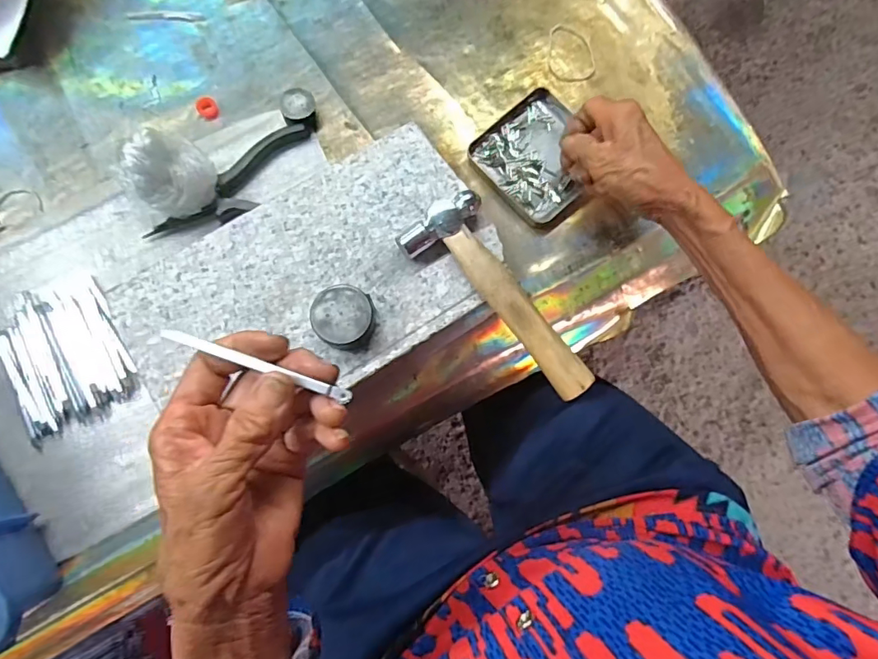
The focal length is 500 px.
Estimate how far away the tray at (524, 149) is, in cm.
44.0
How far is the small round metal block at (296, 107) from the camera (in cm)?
43.5
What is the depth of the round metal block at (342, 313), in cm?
31.5
